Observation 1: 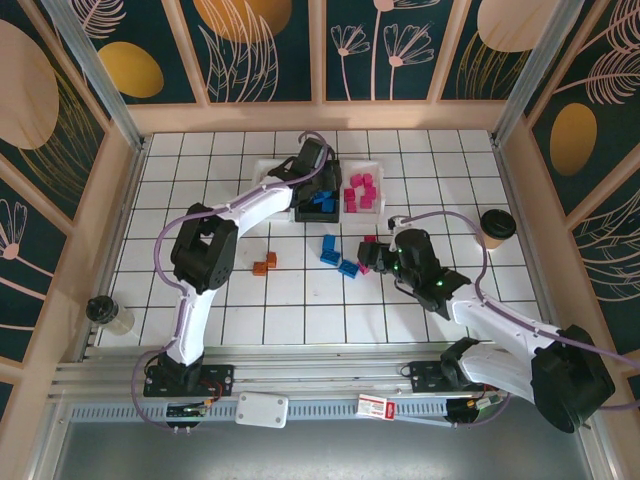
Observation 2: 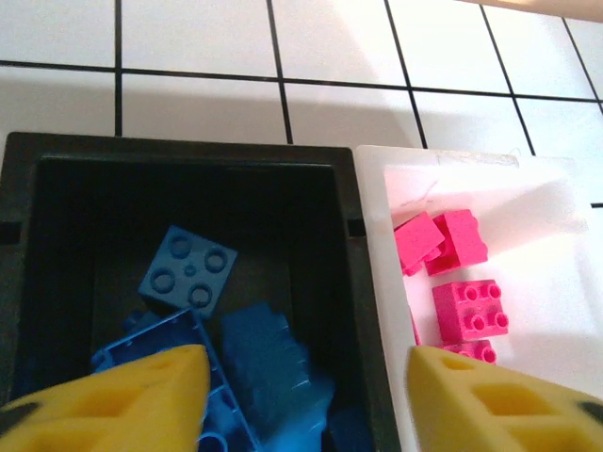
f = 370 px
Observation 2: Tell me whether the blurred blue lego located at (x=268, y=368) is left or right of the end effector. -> left
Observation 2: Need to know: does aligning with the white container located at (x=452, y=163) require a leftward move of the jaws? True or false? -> false
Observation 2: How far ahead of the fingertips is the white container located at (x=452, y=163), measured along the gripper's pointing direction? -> 9.0 centimeters
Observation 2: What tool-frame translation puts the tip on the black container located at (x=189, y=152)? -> 4.1 centimeters left, 3.8 centimeters up and 6.2 centimeters forward
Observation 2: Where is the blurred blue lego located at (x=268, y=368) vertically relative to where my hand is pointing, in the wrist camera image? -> 5.0 centimeters down
